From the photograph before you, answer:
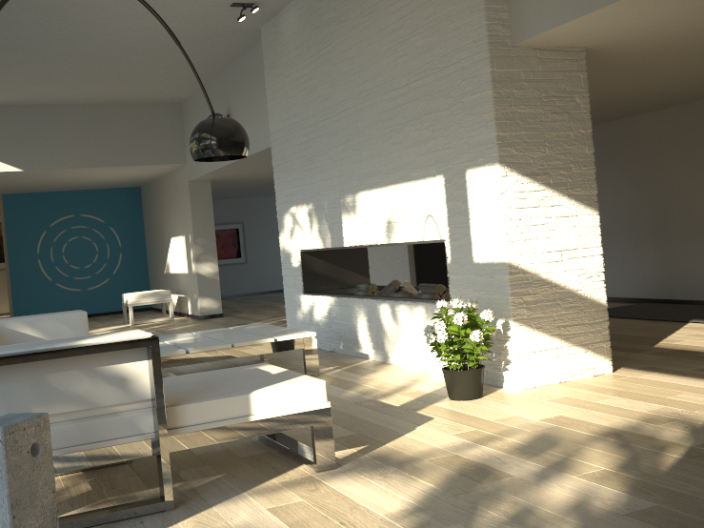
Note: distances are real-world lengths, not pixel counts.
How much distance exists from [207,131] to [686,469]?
7.99 feet

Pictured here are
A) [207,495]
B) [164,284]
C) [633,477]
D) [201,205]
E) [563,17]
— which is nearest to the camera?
[633,477]

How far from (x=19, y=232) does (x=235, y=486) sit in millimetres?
11964

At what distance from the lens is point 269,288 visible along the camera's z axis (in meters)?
17.1

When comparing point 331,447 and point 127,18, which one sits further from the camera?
point 127,18

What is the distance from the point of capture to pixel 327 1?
663 centimetres

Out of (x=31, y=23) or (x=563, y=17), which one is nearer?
(x=563, y=17)

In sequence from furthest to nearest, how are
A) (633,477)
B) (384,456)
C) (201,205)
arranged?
(201,205), (384,456), (633,477)

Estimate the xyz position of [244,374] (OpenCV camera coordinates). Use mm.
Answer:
(-487, 498, 3832)

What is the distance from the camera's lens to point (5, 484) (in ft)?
8.14

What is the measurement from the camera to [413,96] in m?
5.54

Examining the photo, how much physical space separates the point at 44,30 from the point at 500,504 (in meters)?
6.43

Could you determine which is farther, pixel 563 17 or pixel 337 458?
pixel 563 17

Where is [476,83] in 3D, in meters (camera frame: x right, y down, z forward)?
(0.72, -1.04, 4.86)

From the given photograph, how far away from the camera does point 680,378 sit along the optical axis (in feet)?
15.5

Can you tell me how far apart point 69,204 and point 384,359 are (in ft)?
32.0

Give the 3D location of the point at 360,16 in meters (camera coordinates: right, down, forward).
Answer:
(0.06, -1.81, 6.13)

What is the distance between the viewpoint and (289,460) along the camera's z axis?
369 cm

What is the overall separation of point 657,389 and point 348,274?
12.5ft

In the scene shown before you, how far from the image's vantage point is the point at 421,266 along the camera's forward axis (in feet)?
33.7

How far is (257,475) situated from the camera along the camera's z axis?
3.50m

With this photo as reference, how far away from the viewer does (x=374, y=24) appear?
5.94 m

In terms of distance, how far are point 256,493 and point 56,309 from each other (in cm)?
1202
